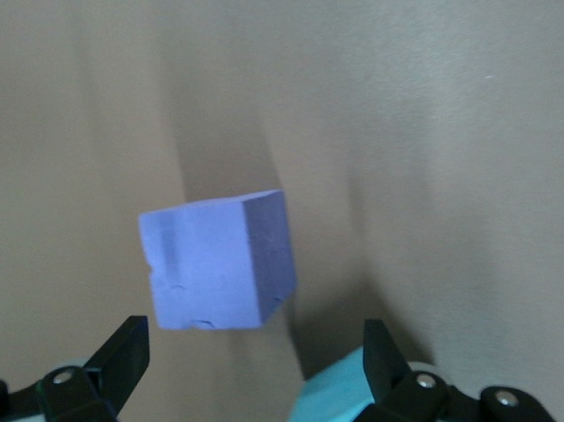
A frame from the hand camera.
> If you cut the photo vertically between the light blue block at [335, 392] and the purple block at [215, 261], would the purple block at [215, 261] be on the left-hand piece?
Yes.
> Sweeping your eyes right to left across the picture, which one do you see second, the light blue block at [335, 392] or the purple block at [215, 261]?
The purple block.
